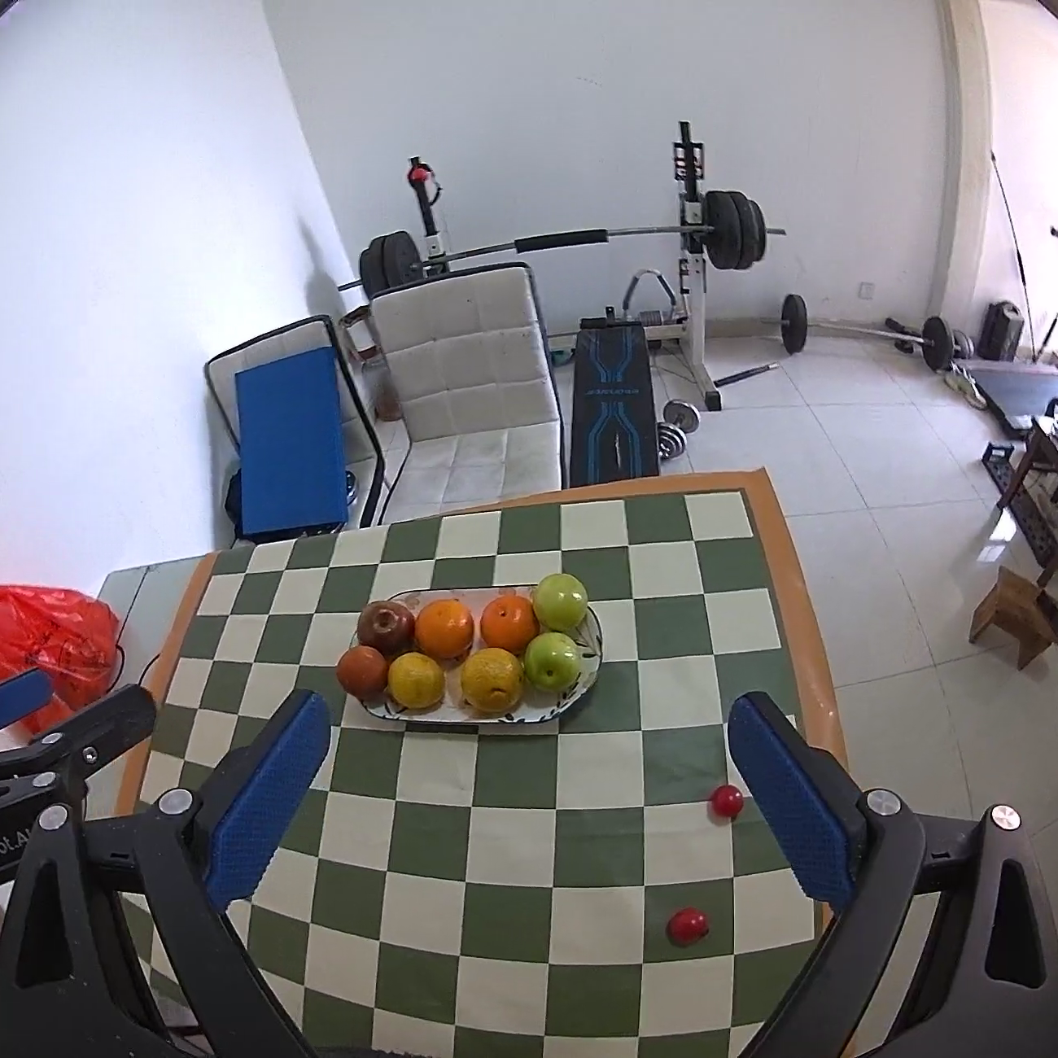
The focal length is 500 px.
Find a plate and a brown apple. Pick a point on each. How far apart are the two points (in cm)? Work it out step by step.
Plate: pixel (537, 706), depth ≈ 47.0 cm
Brown apple: pixel (383, 630), depth ≈ 50.2 cm
Offset in the image plane ≈ 17.3 cm
Depth offset = 50.2 - 47.0 = 3.2 cm
Straight-line distance = √(offset in the image plane² + depth offset²) = √(17.3² + 3.2²) = 17.6 cm
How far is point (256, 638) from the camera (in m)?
0.604
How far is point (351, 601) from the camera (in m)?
0.613
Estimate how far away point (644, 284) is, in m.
1.930
